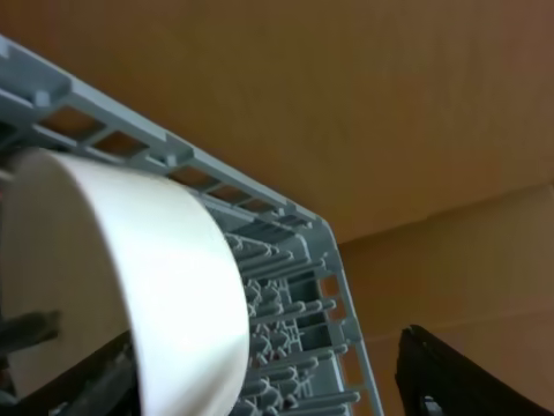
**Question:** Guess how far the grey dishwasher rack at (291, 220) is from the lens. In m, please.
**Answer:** Around 0.447 meters.

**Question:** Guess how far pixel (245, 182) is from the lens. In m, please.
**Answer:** Around 0.337 meters.

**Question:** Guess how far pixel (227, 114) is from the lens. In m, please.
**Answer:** Around 0.299 meters.

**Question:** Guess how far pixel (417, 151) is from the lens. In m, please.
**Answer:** Around 0.423 meters.

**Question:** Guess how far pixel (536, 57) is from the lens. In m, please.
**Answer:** Around 0.309 meters.

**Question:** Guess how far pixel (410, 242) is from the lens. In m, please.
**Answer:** Around 0.730 meters.

